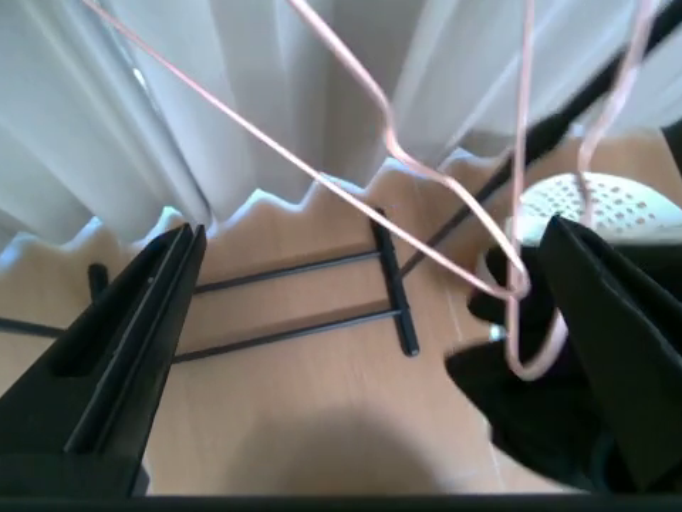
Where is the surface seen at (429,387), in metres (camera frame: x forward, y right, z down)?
(1.164, 0.222, 0.332)

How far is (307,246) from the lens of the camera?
1245 millimetres

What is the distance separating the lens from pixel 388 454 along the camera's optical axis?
1113mm

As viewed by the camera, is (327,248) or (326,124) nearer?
(326,124)

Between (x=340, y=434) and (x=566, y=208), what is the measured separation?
804 mm

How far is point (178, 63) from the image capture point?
626 mm

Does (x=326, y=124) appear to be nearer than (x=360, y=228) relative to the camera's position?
Yes

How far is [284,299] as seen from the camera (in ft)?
3.94

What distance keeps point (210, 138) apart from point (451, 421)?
864mm

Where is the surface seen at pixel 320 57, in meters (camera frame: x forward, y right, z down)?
(0.739, -0.034, -0.319)

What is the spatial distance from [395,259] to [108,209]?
705 millimetres

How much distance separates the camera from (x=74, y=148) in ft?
2.57

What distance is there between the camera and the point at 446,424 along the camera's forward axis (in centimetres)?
114.2

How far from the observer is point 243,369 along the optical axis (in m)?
1.14

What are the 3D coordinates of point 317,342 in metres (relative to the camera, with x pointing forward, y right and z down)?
(1.176, -0.062, 0.219)

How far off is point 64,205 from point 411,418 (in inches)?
37.62

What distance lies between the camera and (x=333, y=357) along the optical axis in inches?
46.01

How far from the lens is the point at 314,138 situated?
1031 mm

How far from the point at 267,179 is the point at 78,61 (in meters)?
0.60

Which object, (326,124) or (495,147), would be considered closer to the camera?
(326,124)

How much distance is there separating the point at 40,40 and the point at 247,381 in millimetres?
835
